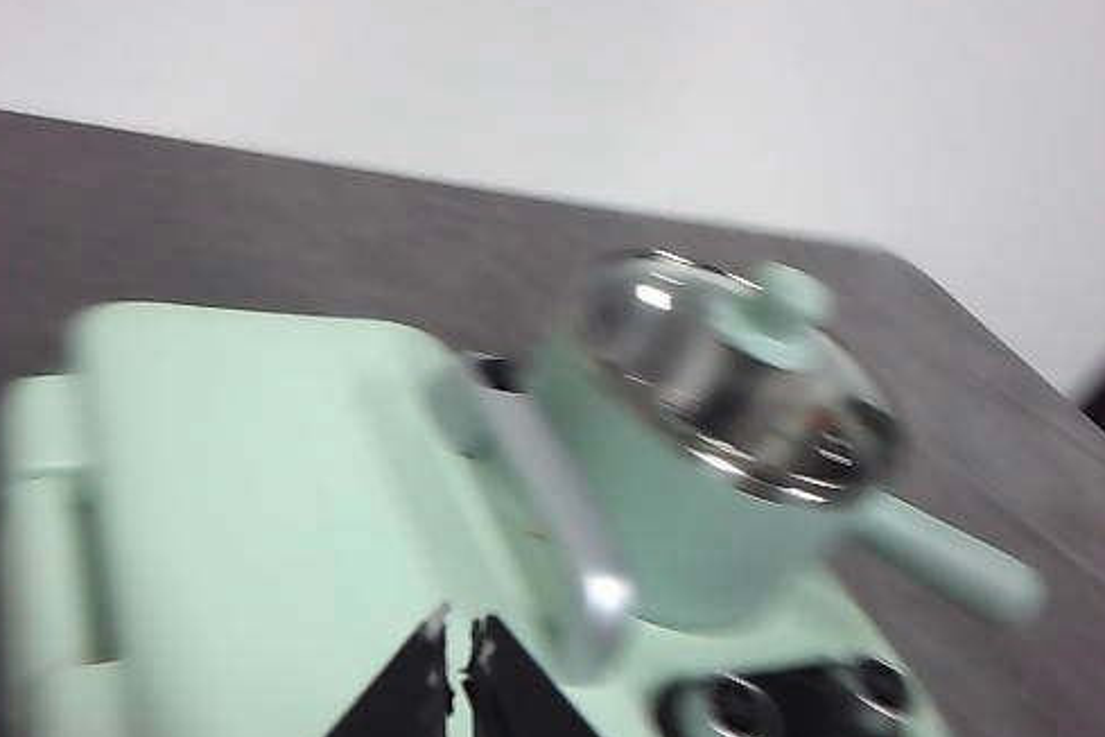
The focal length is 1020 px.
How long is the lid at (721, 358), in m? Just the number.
0.150
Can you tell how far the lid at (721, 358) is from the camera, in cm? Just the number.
42.2
